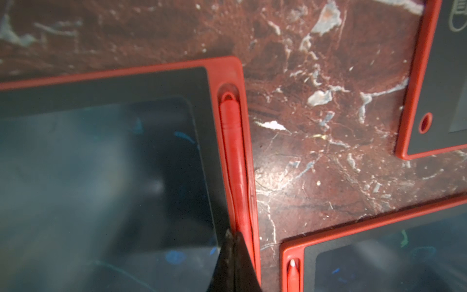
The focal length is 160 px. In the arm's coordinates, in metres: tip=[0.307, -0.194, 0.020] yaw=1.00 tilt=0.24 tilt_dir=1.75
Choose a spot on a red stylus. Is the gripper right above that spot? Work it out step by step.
Red stylus: at (233, 156)
Spot straight below the gripper: (232, 233)
Gap right in the image ≈ 0.001 m
Gap up in the image ≈ 0.047 m
Image right, in the arm's axes = (cos(yaw), sin(yaw)) = (cos(1.00), sin(1.00)) = (0.540, 0.841)
Image up, in the arm's axes = (-sin(yaw), cos(yaw)) = (-0.841, 0.540)
Move = gap right × image right + gap up × image up = 0.001 × (0.540, 0.841) + 0.047 × (-0.841, 0.540) = (-0.039, 0.026) m
Target = tip + move = (0.307, -0.194) + (-0.039, 0.026) = (0.268, -0.168) m
Length of the move = √((-0.039)² + 0.026²) = 0.047 m
Lined up (within 0.02 m)? 0.047 ≥ 0.02, so no
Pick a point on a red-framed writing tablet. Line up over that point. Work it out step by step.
Red-framed writing tablet: at (101, 164)
Spot straight below the gripper: (232, 233)
Gap right in the image ≈ -0.062 m
Gap up in the image ≈ 0.046 m
Image right, in the arm's axes = (cos(yaw), sin(yaw)) = (cos(1.00), sin(1.00)) = (0.540, 0.841)
Image up, in the arm's axes = (-sin(yaw), cos(yaw)) = (-0.841, 0.540)
Move = gap right × image right + gap up × image up = -0.062 × (0.540, 0.841) + 0.046 × (-0.841, 0.540) = (-0.072, -0.027) m
Target = tip + move = (0.307, -0.194) + (-0.072, -0.027) = (0.235, -0.221) m
Length of the move = √((-0.072)² + (-0.027)²) = 0.077 m
Lined up before the move (within 0.02 m)? 0.077 ≥ 0.02, so no
